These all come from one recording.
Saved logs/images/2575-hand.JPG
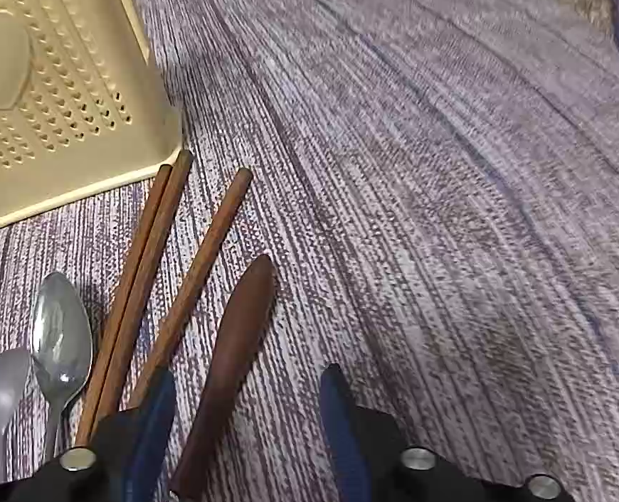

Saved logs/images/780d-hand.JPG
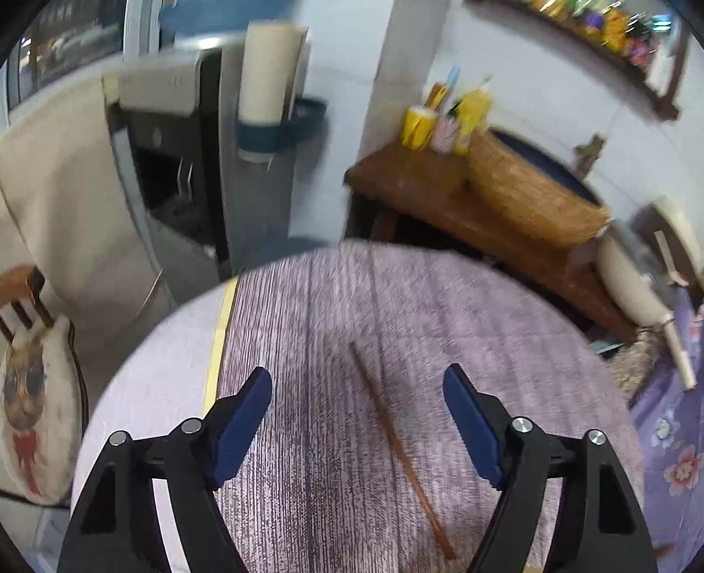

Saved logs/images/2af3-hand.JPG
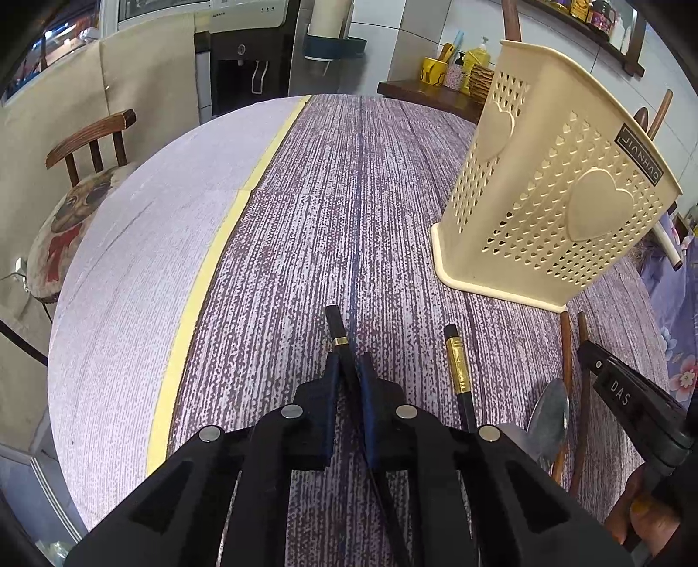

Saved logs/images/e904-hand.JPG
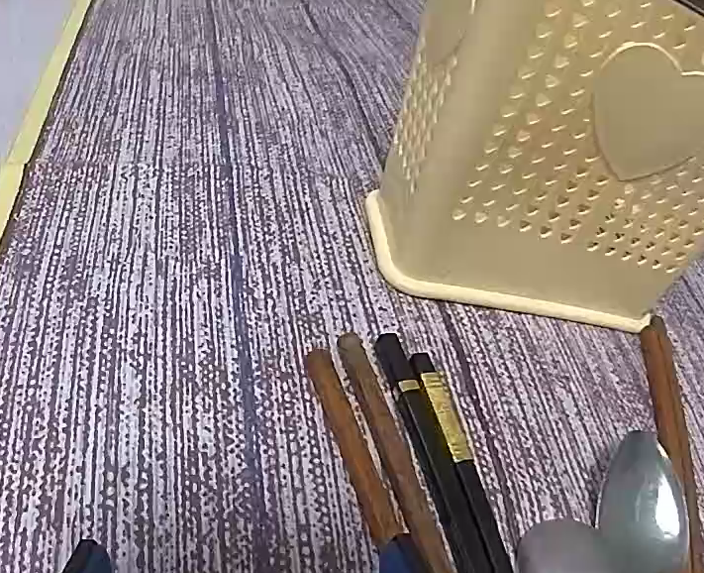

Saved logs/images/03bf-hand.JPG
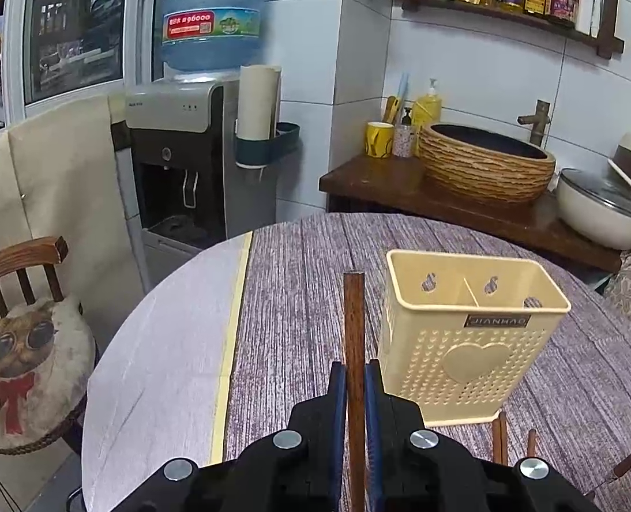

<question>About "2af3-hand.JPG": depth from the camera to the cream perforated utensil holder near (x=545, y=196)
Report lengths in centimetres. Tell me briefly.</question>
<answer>Around 9.9 cm.</answer>
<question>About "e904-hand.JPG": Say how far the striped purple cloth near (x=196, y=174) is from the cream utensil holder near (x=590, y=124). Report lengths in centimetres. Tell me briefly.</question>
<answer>Estimated: 15.4 cm.</answer>
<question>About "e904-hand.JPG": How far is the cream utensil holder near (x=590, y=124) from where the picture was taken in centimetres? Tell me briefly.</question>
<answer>17.8 cm.</answer>
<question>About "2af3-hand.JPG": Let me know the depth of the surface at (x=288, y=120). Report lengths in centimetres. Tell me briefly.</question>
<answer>28.6 cm.</answer>
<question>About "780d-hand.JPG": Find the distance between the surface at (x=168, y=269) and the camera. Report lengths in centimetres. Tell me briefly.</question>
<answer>Looks like 72.0 cm.</answer>
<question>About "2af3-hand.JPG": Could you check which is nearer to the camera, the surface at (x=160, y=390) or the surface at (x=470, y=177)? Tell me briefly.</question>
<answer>That's the surface at (x=160, y=390).</answer>
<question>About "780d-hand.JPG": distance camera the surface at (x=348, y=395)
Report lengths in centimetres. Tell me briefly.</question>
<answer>25.2 cm from the camera.</answer>
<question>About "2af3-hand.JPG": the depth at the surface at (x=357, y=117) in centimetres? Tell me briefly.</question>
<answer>It's 31.6 cm away.</answer>
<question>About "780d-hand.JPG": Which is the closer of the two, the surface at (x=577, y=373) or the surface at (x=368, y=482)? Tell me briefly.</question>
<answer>The surface at (x=368, y=482) is the nearer one.</answer>
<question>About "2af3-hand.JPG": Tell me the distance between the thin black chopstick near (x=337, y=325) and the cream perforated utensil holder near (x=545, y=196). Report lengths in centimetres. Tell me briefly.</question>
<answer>~12.7 cm</answer>
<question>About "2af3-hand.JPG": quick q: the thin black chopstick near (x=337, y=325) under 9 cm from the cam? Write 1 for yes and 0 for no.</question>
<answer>0</answer>
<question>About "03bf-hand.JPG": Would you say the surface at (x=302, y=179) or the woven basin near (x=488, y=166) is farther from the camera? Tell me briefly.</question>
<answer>The surface at (x=302, y=179) sits farther back.</answer>
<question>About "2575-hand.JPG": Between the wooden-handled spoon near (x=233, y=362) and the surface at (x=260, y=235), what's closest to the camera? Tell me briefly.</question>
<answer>The nearer one is the wooden-handled spoon near (x=233, y=362).</answer>
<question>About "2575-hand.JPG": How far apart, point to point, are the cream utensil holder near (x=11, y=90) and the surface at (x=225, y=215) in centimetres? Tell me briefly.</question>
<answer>Roughly 11.8 cm.</answer>
